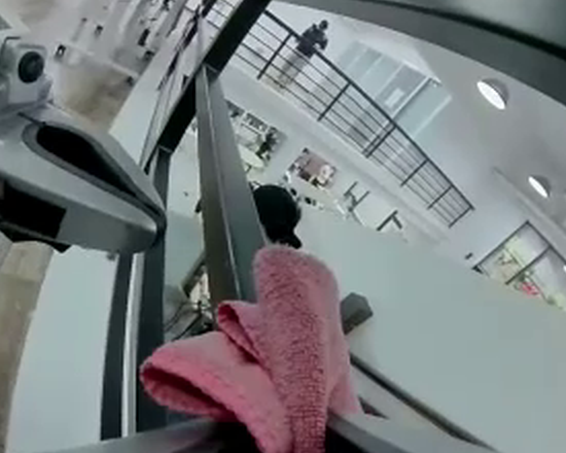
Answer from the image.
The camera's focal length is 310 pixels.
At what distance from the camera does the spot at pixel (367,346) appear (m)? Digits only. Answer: 1.491
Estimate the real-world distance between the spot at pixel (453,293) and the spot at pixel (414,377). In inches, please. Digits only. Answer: 16.8
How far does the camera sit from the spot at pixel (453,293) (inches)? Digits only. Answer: 49.6
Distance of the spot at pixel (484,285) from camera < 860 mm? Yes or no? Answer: No.
